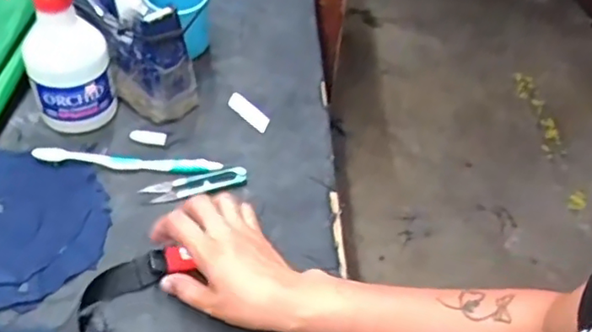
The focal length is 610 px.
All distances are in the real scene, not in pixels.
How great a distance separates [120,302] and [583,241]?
1.42 metres

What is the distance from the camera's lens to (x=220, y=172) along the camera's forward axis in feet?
1.98

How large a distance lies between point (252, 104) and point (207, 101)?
5.1 centimetres

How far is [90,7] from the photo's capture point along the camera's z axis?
64.4cm

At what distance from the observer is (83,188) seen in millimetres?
583

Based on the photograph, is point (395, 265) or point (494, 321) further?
point (395, 265)

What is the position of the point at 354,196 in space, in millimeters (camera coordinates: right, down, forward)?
(162, 85, 1679)

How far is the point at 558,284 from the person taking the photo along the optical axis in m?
1.58

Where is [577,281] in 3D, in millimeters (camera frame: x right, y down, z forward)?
(720, 297, 1553)

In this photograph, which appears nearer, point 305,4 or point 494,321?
point 494,321

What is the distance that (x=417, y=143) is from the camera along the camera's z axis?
71.74 inches

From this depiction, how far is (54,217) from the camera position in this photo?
1.838 feet

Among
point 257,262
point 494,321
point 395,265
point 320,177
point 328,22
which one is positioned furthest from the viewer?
point 395,265

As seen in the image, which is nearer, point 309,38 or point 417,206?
point 309,38

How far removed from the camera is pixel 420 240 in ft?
5.31

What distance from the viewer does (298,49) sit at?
731mm

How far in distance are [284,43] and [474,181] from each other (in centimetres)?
113.4

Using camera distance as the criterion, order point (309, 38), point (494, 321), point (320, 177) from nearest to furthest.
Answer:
point (494, 321) → point (320, 177) → point (309, 38)

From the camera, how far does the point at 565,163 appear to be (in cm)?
184.0

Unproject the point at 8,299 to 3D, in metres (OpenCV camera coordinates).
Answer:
(-0.236, 0.110, 0.498)

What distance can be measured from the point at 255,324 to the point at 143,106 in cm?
29.2

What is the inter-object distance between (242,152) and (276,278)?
20.3 cm

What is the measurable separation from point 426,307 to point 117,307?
25.1 cm
